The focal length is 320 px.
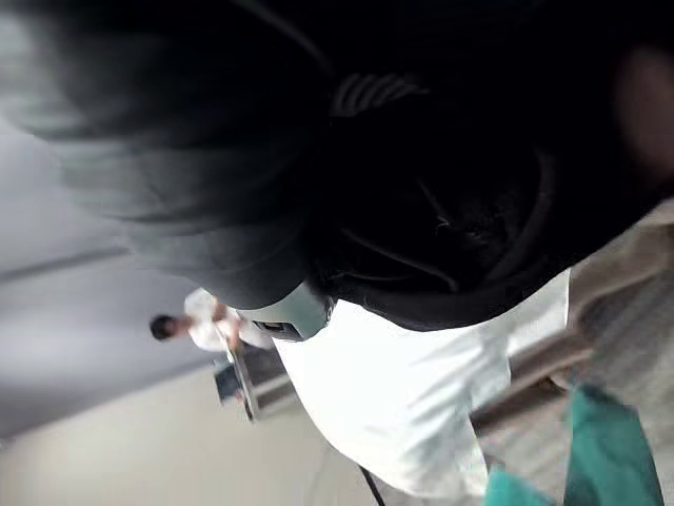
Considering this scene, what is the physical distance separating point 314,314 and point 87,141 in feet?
0.258

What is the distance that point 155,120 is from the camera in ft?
0.253

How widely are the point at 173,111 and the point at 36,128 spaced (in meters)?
0.036

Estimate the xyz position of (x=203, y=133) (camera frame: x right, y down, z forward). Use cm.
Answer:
(-3.3, -3.4, 8.3)

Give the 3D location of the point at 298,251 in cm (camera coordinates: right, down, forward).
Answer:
(-0.9, -0.4, 9.3)

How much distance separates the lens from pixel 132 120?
0.076 metres

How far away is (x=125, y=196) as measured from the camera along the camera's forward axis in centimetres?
9.2

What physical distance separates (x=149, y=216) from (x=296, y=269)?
0.048 metres

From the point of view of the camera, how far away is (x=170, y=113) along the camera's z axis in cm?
7.7

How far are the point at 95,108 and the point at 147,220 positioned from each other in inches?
1.42

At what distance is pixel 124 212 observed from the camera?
0.319ft

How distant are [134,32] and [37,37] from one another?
19 mm

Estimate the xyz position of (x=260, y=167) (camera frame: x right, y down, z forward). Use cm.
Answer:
(-2.0, -2.8, 9.3)

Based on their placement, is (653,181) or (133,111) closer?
(133,111)

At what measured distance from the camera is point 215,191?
0.092m

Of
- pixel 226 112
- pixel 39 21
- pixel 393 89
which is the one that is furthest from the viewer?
pixel 393 89

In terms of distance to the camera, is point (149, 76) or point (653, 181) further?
point (653, 181)

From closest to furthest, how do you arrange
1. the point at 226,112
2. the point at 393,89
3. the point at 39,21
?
1. the point at 39,21
2. the point at 226,112
3. the point at 393,89

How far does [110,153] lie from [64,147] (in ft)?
0.042

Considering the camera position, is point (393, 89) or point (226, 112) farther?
point (393, 89)

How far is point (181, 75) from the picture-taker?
73mm

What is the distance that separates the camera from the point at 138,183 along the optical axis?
0.089m

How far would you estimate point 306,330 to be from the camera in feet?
0.370
